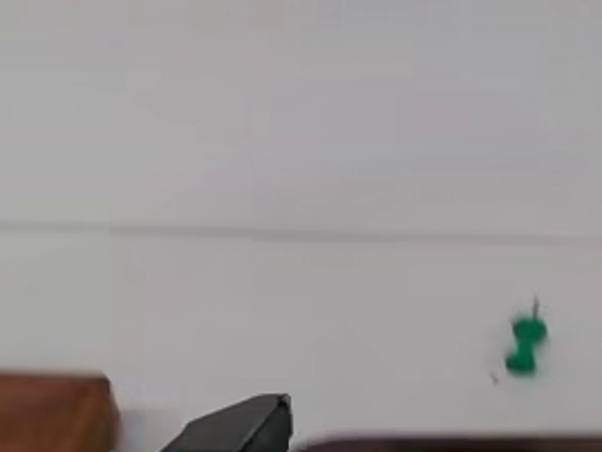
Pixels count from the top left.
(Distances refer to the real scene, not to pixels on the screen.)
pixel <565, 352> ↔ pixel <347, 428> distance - 2 inches
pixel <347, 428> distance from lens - 7 inches
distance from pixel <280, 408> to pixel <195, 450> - 1 inch
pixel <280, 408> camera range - 4 inches
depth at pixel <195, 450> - 3 inches
